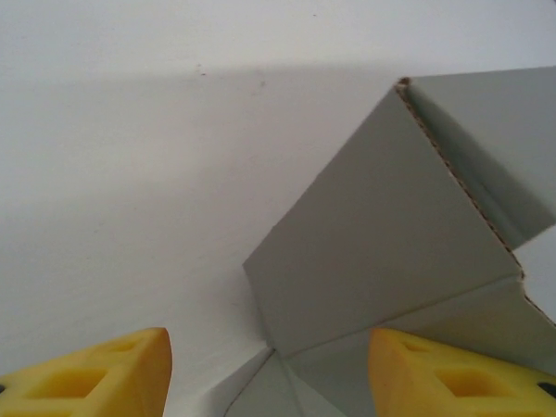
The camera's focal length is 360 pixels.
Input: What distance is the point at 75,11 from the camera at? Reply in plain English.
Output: 18.5 centimeters from the camera.
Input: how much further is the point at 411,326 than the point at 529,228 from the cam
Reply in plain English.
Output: About 2.1 centimeters.
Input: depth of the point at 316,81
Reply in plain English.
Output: It's 24.2 centimeters away.
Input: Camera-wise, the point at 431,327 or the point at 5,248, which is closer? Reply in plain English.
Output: The point at 431,327, it seems.
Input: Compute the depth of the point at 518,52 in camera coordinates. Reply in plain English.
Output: 39.8 centimeters or so.
